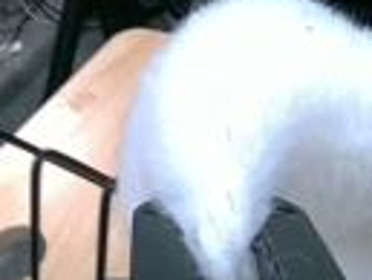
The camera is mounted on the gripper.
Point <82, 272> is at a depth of 15.4 in.
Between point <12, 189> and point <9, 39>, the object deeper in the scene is point <9, 39>.
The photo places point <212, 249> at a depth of 3.7 in.
